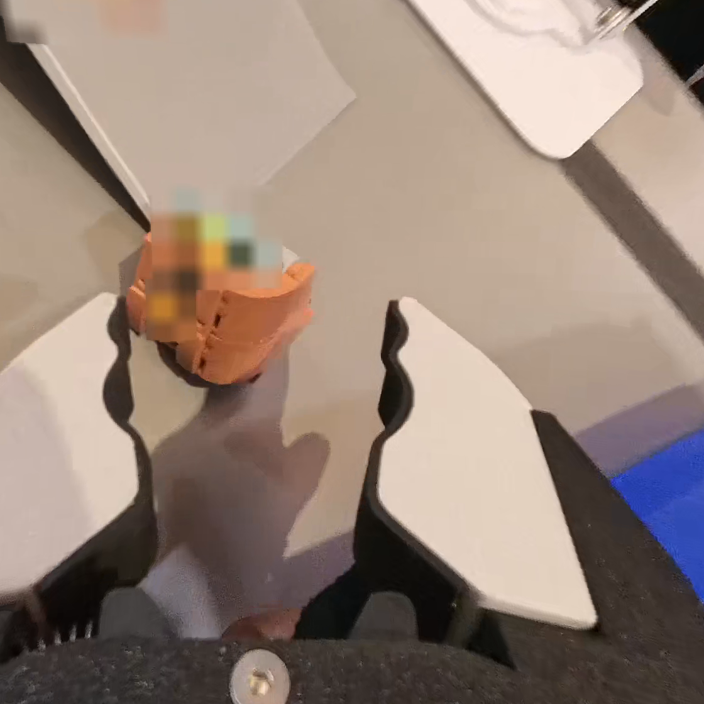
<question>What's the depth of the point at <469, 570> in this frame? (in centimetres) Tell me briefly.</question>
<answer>The point at <469, 570> sits 7.0 centimetres from the camera.</answer>
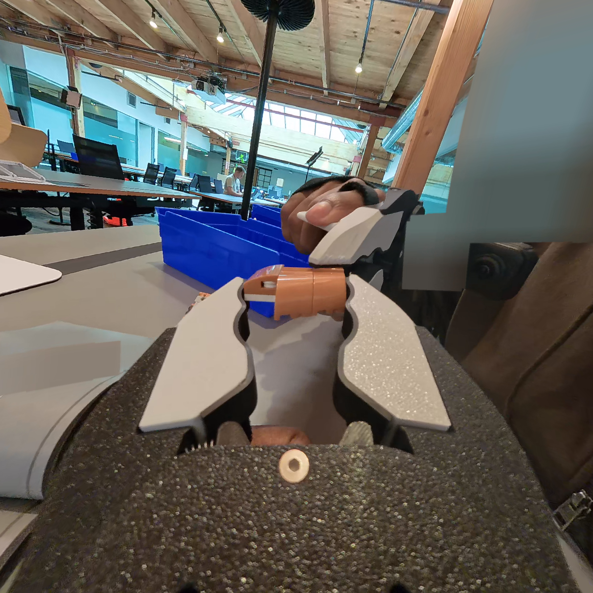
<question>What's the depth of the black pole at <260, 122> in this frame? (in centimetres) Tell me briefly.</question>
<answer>The black pole at <260, 122> sits 145.6 centimetres from the camera.</answer>
